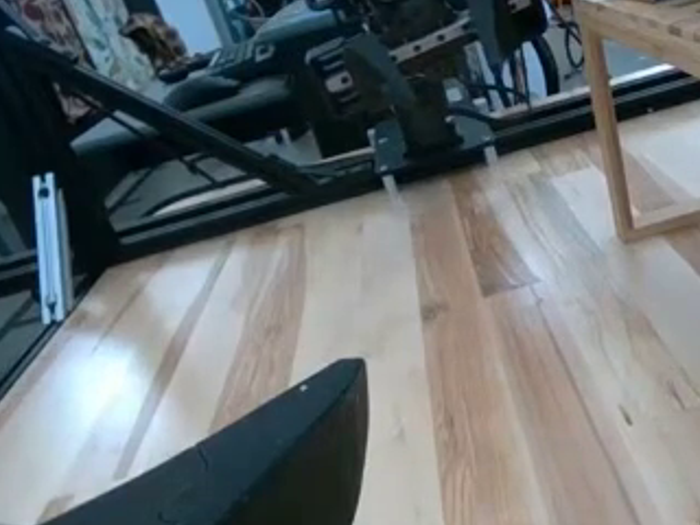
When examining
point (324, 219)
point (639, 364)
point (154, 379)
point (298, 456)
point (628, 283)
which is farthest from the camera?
point (324, 219)

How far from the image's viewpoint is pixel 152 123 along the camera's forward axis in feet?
2.452

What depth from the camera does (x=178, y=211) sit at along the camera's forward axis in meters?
0.814

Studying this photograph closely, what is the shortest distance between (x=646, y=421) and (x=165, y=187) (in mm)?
715

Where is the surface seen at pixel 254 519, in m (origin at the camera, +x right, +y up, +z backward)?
(-0.009, -0.024, -0.069)

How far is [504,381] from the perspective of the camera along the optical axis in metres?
0.389

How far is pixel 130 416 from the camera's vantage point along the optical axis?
50.0cm

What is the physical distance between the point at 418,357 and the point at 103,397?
0.771 ft

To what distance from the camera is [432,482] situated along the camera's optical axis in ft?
1.116

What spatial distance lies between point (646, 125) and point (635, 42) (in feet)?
1.267

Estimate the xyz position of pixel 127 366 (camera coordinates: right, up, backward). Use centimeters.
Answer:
(-16.2, -7.8, -56.9)

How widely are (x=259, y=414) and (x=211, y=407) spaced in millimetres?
399

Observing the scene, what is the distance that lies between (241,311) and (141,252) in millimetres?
241

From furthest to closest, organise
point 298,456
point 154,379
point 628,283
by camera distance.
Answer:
point 154,379, point 628,283, point 298,456

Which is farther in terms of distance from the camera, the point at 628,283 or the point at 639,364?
the point at 628,283

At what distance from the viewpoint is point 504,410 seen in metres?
0.368

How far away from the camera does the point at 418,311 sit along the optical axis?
1.619ft

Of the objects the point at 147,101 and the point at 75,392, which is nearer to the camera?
the point at 75,392

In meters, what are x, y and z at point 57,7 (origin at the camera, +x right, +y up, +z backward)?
(-1.307, 1.166, -3.551)

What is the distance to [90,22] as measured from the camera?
384.9 centimetres

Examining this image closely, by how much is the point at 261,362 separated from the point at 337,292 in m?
0.088

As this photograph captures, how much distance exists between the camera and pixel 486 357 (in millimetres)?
414

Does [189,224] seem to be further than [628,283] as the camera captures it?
Yes
